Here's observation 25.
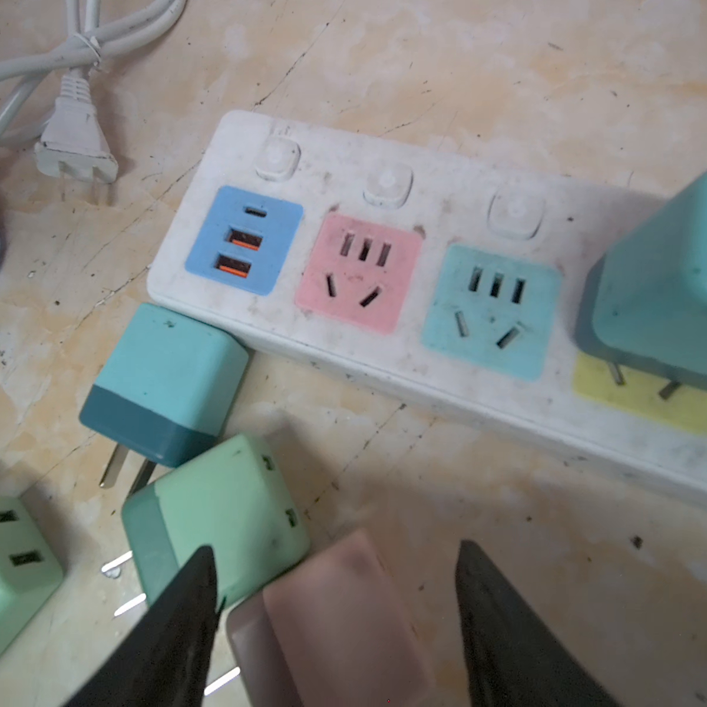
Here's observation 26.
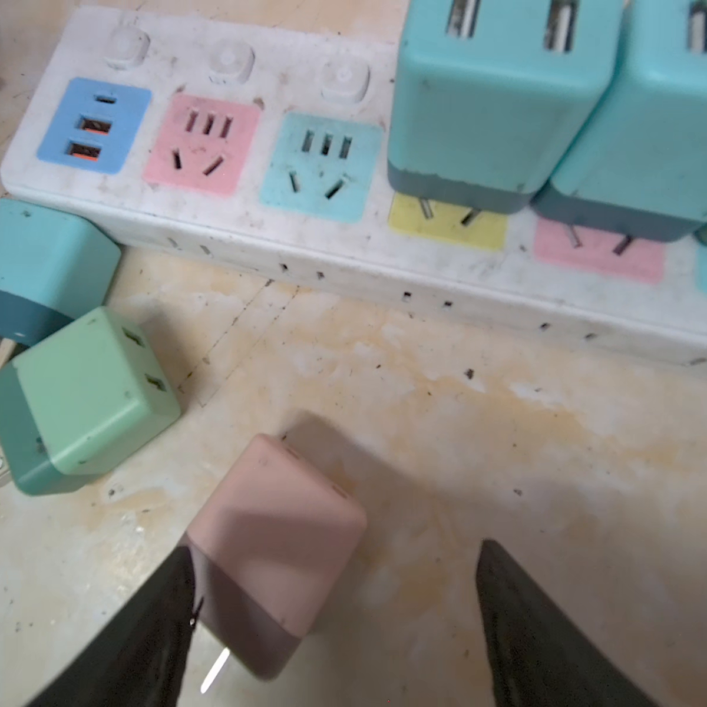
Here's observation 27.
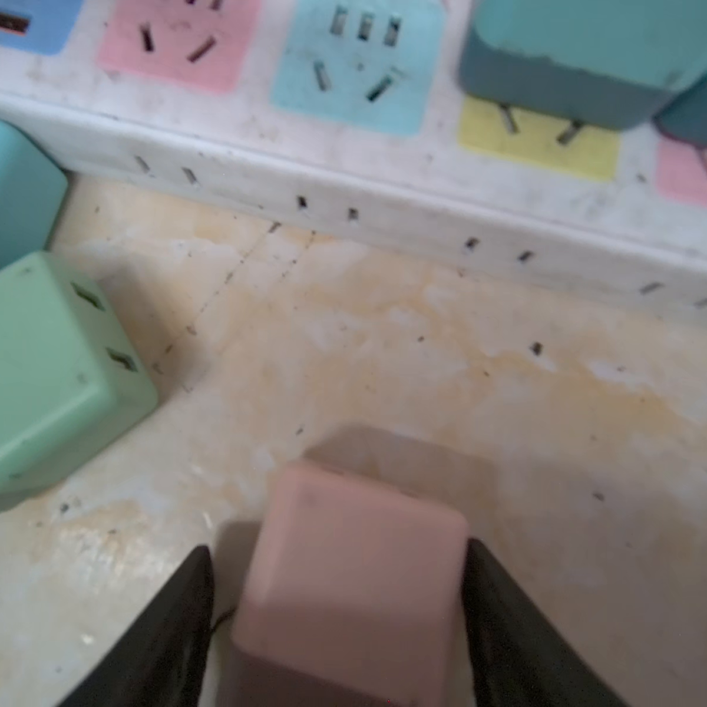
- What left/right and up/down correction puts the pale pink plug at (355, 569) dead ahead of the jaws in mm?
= right: 5 and up: 20
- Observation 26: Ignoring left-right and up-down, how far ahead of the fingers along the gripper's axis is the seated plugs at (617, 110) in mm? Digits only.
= 32
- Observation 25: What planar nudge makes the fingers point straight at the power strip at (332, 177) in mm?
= right: 0 and up: 76
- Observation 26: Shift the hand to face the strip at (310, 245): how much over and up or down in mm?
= left: 6 and up: 59
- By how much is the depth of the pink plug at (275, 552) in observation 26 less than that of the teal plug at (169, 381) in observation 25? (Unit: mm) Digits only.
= 30
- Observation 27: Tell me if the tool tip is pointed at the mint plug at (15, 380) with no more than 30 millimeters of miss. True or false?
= false
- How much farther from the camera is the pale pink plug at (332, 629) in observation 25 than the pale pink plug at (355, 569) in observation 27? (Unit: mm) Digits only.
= 30
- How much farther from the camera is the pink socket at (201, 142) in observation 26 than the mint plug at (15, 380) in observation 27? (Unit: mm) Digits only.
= 53
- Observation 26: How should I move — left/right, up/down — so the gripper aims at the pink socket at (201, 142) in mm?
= left: 44 and up: 86
